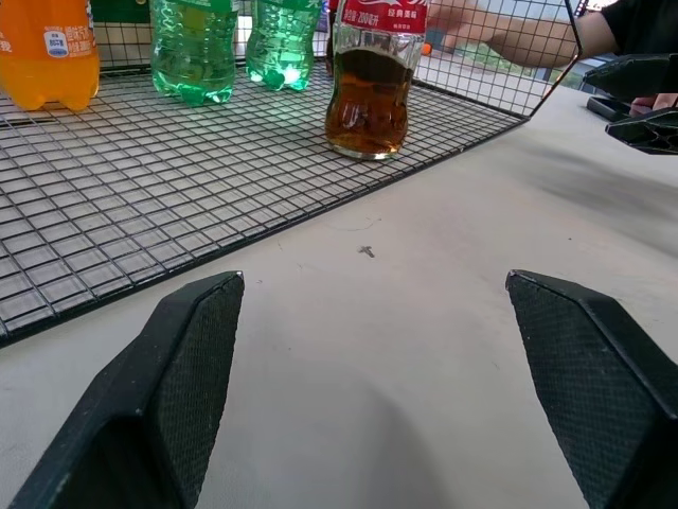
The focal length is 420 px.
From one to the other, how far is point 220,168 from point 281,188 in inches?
1.46

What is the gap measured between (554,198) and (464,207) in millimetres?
70

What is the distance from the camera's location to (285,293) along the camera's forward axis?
0.150 metres

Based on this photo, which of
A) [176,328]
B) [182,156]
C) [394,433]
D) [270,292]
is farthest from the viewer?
[182,156]

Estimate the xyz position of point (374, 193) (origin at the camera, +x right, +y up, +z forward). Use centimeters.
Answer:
(1.9, 3.3, 22.9)

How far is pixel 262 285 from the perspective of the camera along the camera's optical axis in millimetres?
151

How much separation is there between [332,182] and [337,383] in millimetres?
133

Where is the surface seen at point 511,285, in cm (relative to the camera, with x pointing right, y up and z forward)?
(4.2, -0.8, 10.2)

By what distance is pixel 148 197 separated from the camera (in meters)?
0.187

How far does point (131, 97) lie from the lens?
0.999 feet

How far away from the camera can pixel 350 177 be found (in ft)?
0.794

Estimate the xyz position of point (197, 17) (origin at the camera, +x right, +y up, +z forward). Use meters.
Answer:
(-0.094, 0.157, 0.275)

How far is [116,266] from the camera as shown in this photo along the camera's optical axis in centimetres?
14.5

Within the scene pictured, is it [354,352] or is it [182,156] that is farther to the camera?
[182,156]

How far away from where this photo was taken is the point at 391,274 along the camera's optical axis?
171mm

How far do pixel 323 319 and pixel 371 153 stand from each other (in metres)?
0.155

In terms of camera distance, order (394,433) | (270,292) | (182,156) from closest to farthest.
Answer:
(394,433) → (270,292) → (182,156)

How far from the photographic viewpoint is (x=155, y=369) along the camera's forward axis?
0.061 meters

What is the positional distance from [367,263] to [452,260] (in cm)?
4.1

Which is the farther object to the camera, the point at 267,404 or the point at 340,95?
the point at 340,95

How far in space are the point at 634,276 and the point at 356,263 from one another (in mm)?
136

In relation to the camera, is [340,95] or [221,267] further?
[340,95]

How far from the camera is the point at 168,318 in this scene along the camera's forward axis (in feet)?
0.235
